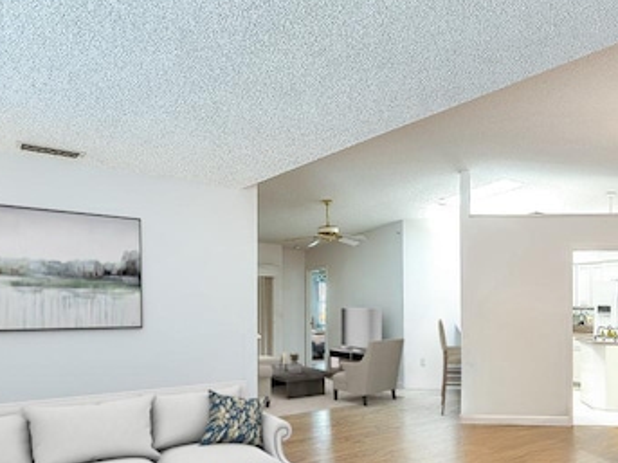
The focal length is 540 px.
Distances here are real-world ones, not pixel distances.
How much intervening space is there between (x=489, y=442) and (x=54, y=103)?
4.79m

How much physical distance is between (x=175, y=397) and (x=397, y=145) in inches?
114

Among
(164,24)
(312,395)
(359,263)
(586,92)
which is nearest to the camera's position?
(164,24)

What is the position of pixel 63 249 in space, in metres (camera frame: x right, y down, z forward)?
(-1.76, 0.14, 4.42)

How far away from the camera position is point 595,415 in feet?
20.4

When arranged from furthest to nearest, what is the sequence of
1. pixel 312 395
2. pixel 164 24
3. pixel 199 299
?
pixel 312 395, pixel 199 299, pixel 164 24

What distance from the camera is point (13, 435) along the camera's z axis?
3.66m

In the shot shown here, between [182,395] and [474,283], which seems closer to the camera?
[182,395]

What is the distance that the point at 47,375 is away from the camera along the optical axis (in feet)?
14.3

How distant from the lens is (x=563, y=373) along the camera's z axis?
19.3 feet

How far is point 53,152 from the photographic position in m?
4.23

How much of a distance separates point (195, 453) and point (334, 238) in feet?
14.7

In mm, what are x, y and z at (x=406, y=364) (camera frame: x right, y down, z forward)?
(1642, 2218, 8817)

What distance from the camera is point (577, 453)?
15.7 feet

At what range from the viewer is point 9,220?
4.25 meters

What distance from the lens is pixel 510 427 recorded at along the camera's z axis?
5.85m

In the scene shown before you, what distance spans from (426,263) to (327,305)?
2867 millimetres

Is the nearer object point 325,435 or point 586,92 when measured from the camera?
point 586,92

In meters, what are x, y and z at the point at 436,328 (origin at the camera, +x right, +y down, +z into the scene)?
(2.19, 1.65, 8.92)

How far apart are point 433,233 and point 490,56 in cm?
711

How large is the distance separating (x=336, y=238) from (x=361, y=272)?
248 centimetres

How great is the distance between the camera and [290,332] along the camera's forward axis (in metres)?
11.9

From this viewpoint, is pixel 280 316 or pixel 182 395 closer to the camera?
pixel 182 395
